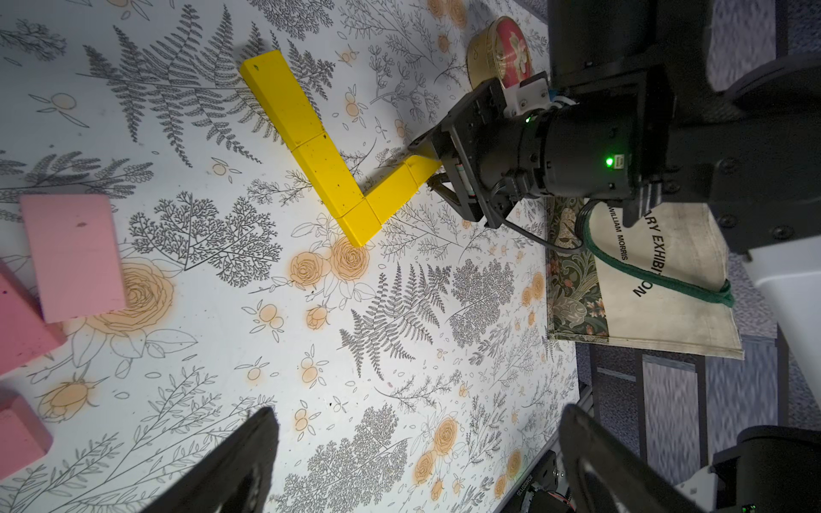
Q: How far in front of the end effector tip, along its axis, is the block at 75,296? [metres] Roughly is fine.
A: Approximately 0.06 metres
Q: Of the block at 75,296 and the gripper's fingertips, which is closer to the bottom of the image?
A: The gripper's fingertips
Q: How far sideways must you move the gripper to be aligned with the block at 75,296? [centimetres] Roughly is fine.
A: Left 17 centimetres
